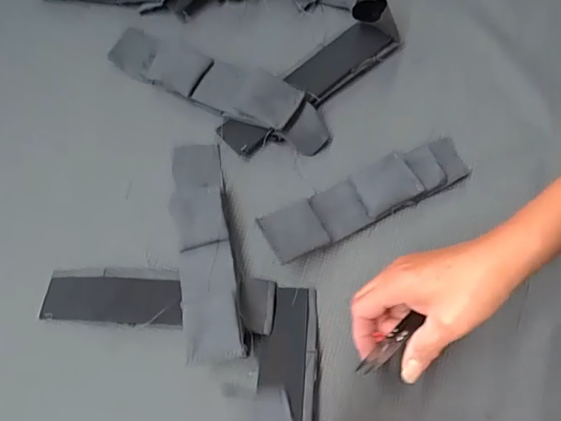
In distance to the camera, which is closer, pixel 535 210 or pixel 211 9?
pixel 535 210

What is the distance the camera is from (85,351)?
41.7 centimetres

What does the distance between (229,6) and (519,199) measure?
34.9 centimetres

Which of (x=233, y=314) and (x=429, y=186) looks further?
(x=429, y=186)

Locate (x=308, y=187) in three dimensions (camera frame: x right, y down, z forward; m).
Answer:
(0.027, -0.022, 0.433)

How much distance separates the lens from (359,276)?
1.364 ft

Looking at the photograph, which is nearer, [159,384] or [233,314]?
[233,314]

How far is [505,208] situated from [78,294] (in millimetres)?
391

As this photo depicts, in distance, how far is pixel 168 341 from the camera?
414 millimetres

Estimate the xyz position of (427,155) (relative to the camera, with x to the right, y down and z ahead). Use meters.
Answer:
(0.134, -0.050, 0.416)

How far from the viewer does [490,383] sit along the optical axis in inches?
15.11

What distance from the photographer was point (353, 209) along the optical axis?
40.7cm

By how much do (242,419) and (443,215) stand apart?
0.25m

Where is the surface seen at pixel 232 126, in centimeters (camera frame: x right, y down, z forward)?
(-4.5, -8.1, 43.9)

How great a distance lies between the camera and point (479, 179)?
41.6 cm

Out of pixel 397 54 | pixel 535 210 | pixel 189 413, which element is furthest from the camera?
pixel 397 54

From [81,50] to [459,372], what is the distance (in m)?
0.49

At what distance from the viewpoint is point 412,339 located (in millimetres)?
316

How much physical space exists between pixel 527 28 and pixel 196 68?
370mm

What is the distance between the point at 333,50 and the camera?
1.465 feet

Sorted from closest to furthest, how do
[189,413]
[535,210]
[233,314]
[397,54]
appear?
[535,210] < [233,314] < [189,413] < [397,54]

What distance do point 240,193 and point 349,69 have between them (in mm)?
157

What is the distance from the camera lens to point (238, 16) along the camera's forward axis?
483 mm
